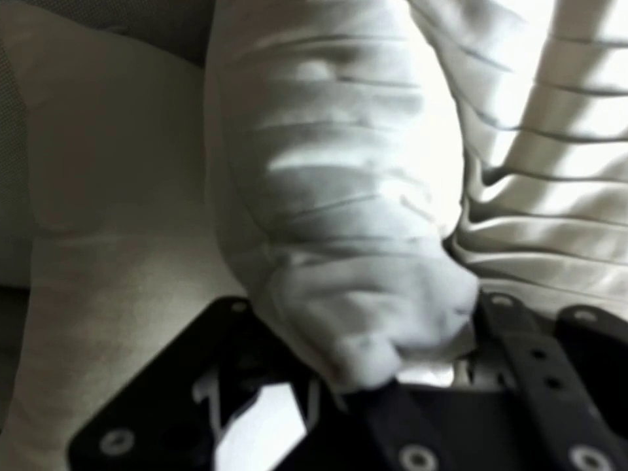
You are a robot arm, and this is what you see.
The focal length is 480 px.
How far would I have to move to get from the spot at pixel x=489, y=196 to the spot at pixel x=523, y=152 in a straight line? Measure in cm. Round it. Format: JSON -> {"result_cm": 2}
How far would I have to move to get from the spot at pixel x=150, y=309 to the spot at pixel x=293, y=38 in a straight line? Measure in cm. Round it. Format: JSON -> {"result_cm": 10}
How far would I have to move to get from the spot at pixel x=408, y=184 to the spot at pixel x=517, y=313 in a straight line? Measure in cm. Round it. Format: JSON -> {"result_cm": 4}
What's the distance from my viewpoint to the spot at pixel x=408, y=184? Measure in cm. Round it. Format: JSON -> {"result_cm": 13}
